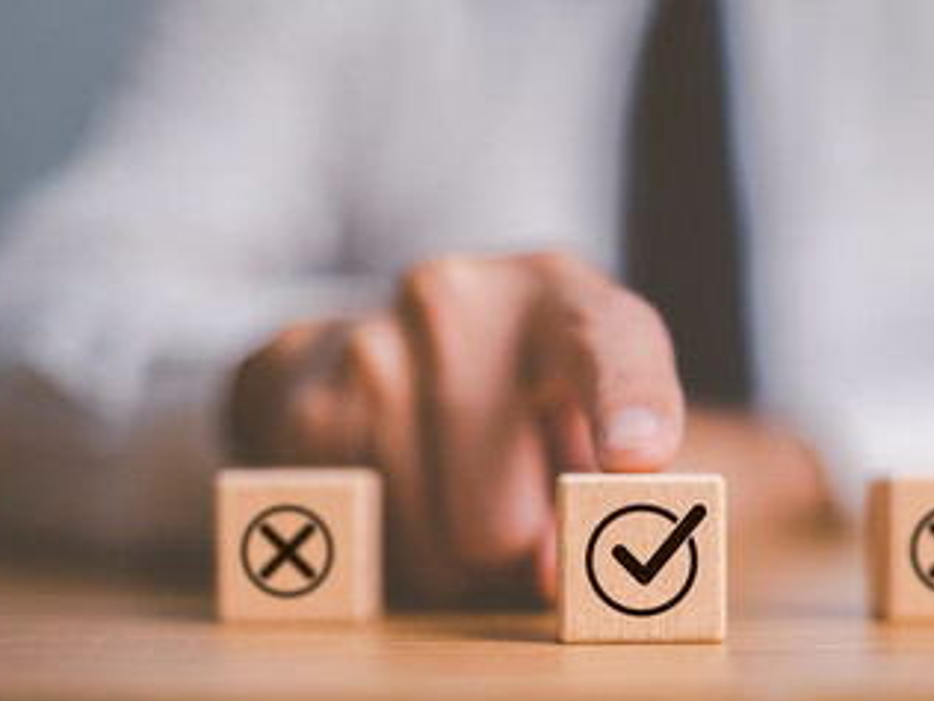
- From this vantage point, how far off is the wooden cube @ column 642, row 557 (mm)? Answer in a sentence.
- The depth of the wooden cube @ column 642, row 557 is 328 mm.
